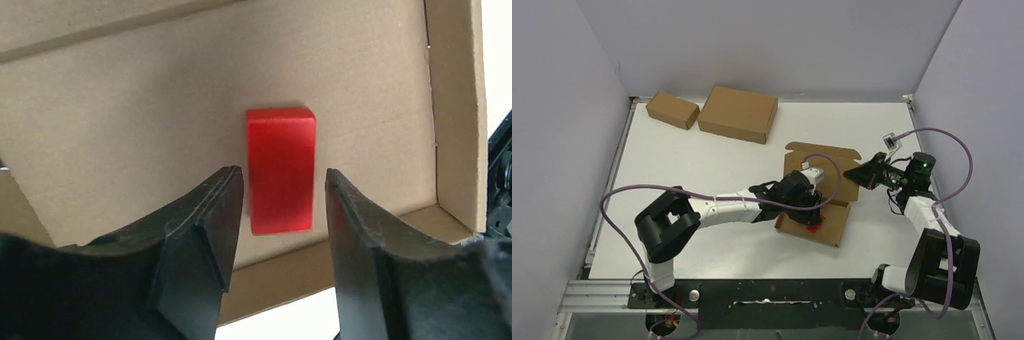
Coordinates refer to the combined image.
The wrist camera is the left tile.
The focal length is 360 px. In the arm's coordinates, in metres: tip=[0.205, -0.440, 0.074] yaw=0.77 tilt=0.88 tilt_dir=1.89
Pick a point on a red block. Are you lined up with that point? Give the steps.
Red block: pixel (281, 158)
Where the gripper would land if it went straight down: (278, 170)
Gap right in the picture ≈ 0.001 m
Gap up in the picture ≈ 0.006 m
Picture right, in the arm's axes = (cos(yaw), sin(yaw)) = (cos(0.77), sin(0.77)) = (0.718, 0.696)
Picture up, in the arm's axes = (-sin(yaw), cos(yaw)) = (-0.696, 0.718)
Move = gap right · picture right + gap up · picture up = 0.001 · (0.718, 0.696) + 0.006 · (-0.696, 0.718) = (-0.003, 0.005) m
New position = tip + move = (0.205, -0.440) + (-0.003, 0.005) = (0.202, -0.435) m
Length of the move = √((-0.003)² + 0.005²) = 0.006 m
Lined up (within 0.02 m)? 0.006 < 0.02, so yes
